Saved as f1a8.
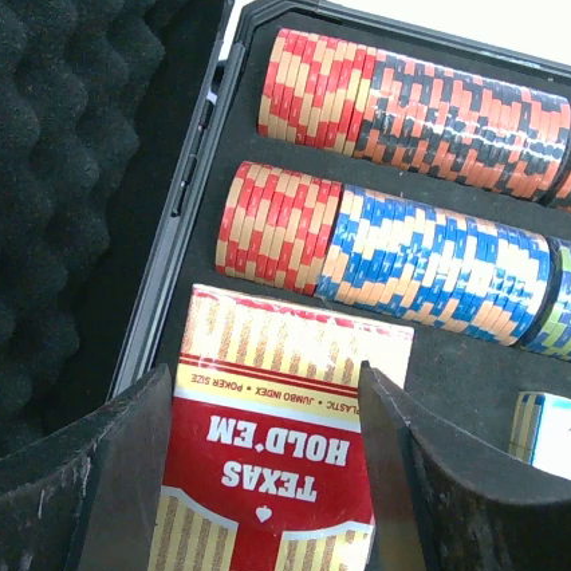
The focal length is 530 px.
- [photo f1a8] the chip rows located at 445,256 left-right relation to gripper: Right.
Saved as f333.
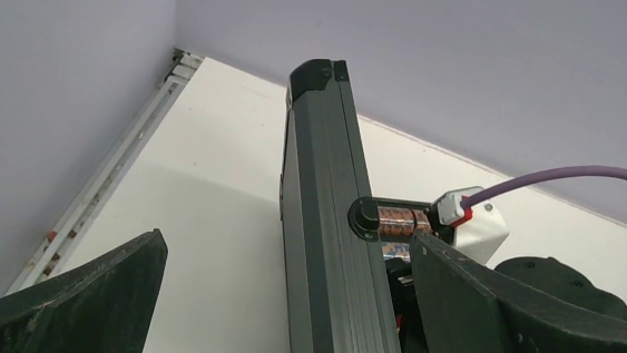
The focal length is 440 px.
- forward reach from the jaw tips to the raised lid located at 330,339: 0.8 centimetres.
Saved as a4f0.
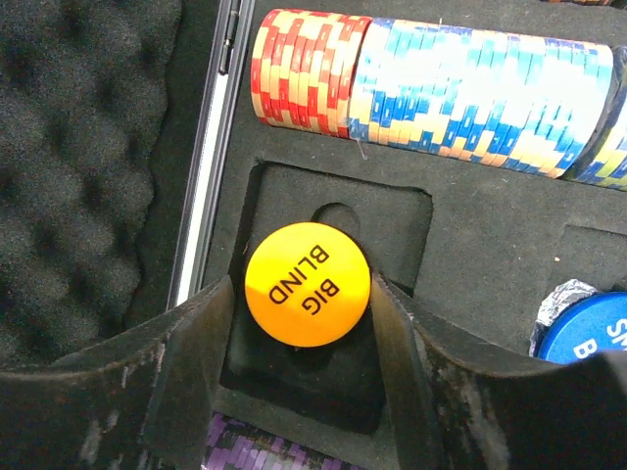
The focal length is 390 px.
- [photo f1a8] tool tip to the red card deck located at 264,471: 2.5 centimetres.
